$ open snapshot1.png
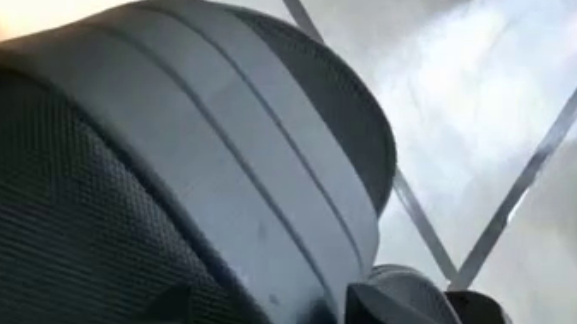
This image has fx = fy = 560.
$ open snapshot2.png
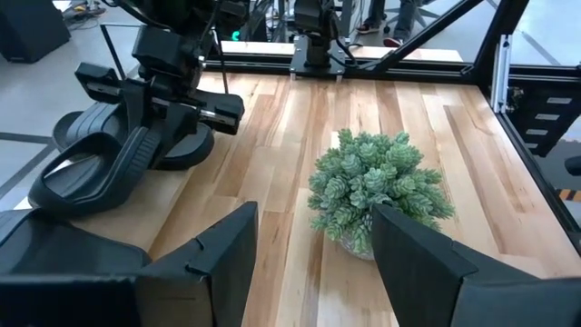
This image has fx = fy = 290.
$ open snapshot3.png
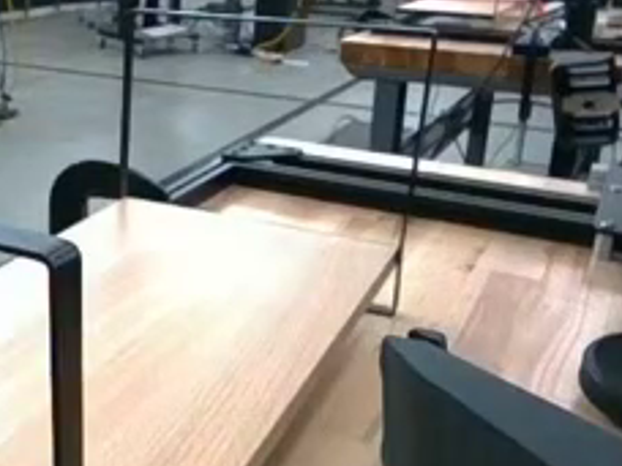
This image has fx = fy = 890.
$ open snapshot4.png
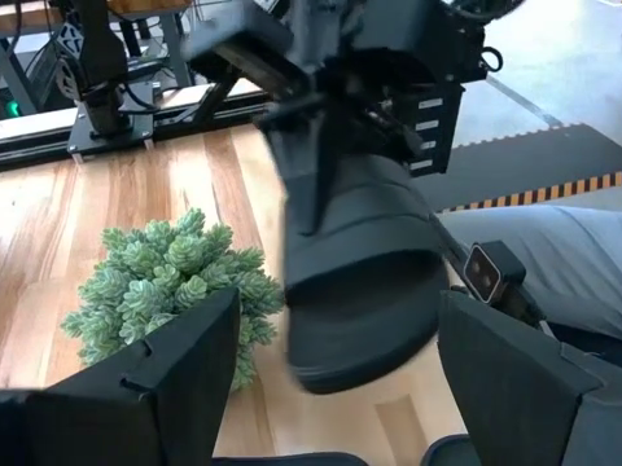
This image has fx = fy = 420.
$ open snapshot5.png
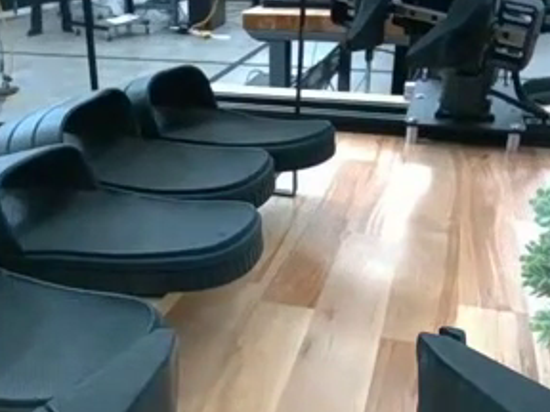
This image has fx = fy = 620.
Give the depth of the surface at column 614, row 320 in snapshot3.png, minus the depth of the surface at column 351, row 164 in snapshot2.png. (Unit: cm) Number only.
32.8
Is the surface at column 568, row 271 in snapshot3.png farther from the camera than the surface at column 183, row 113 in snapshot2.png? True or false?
True
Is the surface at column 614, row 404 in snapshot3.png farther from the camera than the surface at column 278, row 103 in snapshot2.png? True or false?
False
